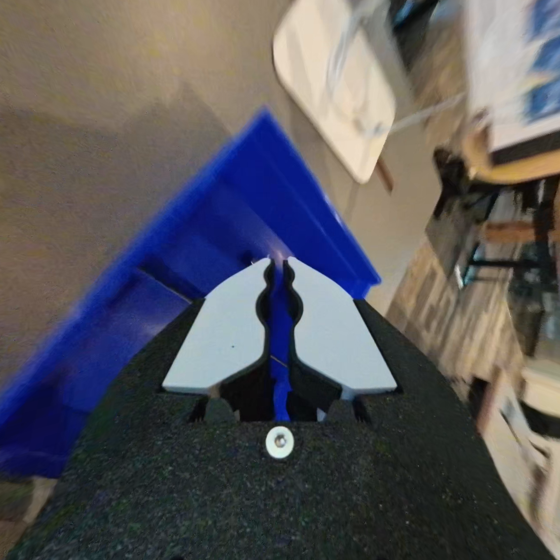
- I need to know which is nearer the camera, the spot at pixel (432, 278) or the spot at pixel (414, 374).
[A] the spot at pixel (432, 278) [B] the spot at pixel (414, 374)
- B
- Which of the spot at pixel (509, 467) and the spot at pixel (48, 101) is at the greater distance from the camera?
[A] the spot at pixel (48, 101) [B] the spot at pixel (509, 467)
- B
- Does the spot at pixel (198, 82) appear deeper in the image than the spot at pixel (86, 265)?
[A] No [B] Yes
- B
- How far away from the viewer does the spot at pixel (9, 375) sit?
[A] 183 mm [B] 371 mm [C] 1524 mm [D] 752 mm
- A
